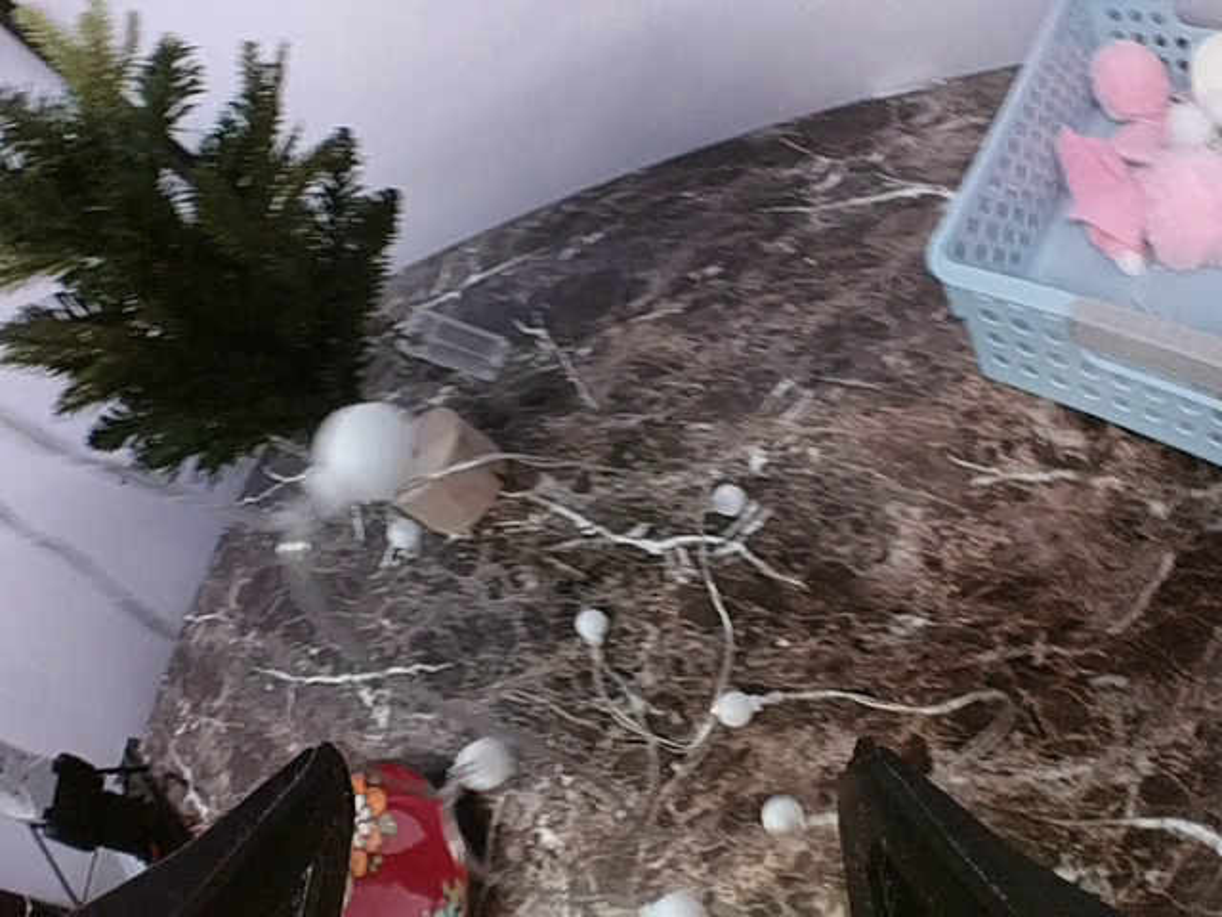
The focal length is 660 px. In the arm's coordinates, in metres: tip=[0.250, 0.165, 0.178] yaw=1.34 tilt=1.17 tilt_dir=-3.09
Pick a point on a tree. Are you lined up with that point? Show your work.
Tree: pixel (218, 268)
Spot straight below the gripper: (846, 824)
Offset right in the picture ≈ -0.184 m
Offset up in the picture ≈ 0.222 m
Picture right, in the arm's axes = (cos(yaw), sin(yaw)) = (cos(1.34), sin(1.34)) = (0.229, 0.973)
Picture up, in the arm's axes = (-sin(yaw), cos(yaw)) = (-0.973, 0.229)
Move = offset right × picture right + offset up × picture up = -0.184 × (0.229, 0.973) + 0.222 × (-0.973, 0.229) = (-0.258, -0.128) m
Goal = tip + move = (0.250, 0.165) + (-0.258, -0.128) = (-0.008, 0.037) m
Length of the move = √((-0.258)² + (-0.128)²) = 0.288 m
Lined up (within 0.02 m)? 0.288 ≥ 0.02, so no
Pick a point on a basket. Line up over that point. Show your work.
Basket: pixel (1121, 348)
Spot straight below the gripper: (846, 824)
Offset right in the picture ≈ 0.143 m
Offset up in the picture ≈ 0.114 m
Picture right, in the arm's axes = (cos(yaw), sin(yaw)) = (cos(1.34), sin(1.34)) = (0.229, 0.973)
Picture up, in the arm's axes = (-sin(yaw), cos(yaw)) = (-0.973, 0.229)
Move = offset right × picture right + offset up × picture up = 0.143 × (0.229, 0.973) + 0.114 × (-0.973, 0.229) = (-0.078, 0.165) m
Goal = tip + move = (0.250, 0.165) + (-0.078, 0.165) = (0.172, 0.330) m
Length of the move = √((-0.078)² + 0.165²) = 0.183 m
Lined up already (within 0.02 m)? 0.183 ≥ 0.02, so no
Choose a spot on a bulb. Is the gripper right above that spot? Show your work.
Bulb: pixel (592, 625)
Spot straight below the gripper: (846, 824)
Offset right in the picture ≈ -0.119 m
Offset up in the picture ≈ 0.117 m
Picture right, in the arm's axes = (cos(yaw), sin(yaw)) = (cos(1.34), sin(1.34)) = (0.229, 0.973)
Picture up, in the arm's axes = (-sin(yaw), cos(yaw)) = (-0.973, 0.229)
Move = offset right × picture right + offset up × picture up = -0.119 × (0.229, 0.973) + 0.117 × (-0.973, 0.229) = (-0.141, -0.089) m
Goal = tip + move = (0.250, 0.165) + (-0.141, -0.089) = (0.109, 0.076) m
Length of the move = √((-0.141)² + (-0.089)²) = 0.167 m
Lined up (within 0.02 m)? 0.167 ≥ 0.02, so no
